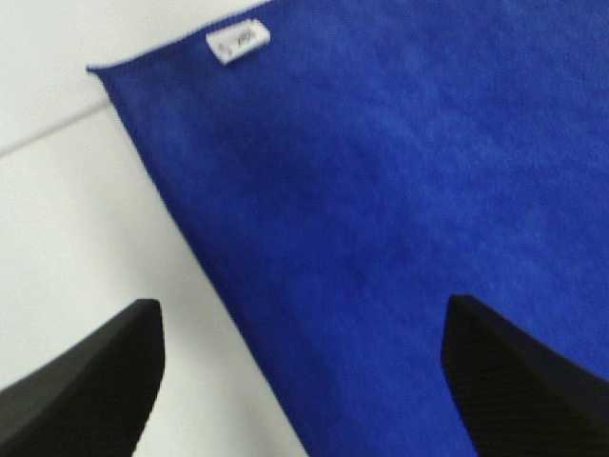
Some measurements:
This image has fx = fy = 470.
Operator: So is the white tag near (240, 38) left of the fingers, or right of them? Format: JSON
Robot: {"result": "left"}
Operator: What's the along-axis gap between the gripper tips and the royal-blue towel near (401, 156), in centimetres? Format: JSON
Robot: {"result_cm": 13.6}
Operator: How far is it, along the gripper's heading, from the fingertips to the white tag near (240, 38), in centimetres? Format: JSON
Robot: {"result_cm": 16.1}
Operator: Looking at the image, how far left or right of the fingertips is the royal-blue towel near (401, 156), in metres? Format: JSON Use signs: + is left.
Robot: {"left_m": -0.053}
